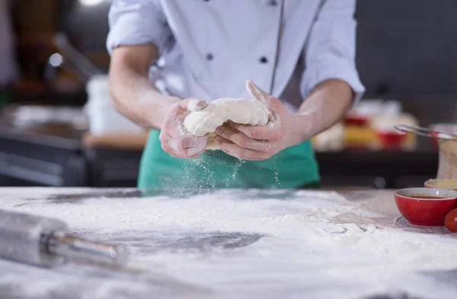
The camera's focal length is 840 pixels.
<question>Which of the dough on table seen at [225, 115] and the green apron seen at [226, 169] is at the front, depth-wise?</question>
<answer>The dough on table.</answer>
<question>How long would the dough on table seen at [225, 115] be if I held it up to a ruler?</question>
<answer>Approximately 0.16 m.</answer>
